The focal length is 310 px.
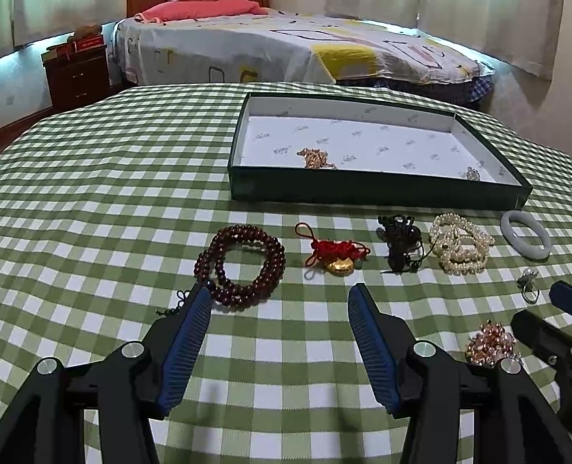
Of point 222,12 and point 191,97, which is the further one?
point 222,12

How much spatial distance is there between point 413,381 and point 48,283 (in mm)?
241

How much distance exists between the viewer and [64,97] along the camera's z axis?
1.52m

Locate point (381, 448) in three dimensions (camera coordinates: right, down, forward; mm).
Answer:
(49, 113, 123)

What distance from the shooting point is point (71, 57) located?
1.39m

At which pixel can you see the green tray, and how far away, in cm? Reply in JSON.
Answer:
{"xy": [379, 192], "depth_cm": 26.4}

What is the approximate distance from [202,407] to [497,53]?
1953 millimetres

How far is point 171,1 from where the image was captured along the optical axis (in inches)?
64.68

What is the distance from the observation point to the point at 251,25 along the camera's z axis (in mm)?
984

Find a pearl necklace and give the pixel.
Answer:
(461, 249)

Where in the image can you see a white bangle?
(511, 220)

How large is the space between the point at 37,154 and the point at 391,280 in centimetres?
47.5

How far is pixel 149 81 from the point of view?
1347 millimetres

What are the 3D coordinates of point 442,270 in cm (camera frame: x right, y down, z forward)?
(12.4, 3.2, 22.0)

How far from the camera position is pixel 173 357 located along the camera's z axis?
75 mm

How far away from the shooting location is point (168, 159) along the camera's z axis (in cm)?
31.6

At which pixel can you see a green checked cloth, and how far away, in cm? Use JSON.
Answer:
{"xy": [81, 192], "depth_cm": 26.3}

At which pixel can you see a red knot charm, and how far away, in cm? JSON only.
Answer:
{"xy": [337, 257], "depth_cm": 21.7}

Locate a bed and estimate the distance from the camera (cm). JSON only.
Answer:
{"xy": [280, 43], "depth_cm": 64.1}

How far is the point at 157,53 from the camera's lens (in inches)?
46.32

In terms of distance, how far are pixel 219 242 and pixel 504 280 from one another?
23.7cm

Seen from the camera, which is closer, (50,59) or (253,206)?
(253,206)
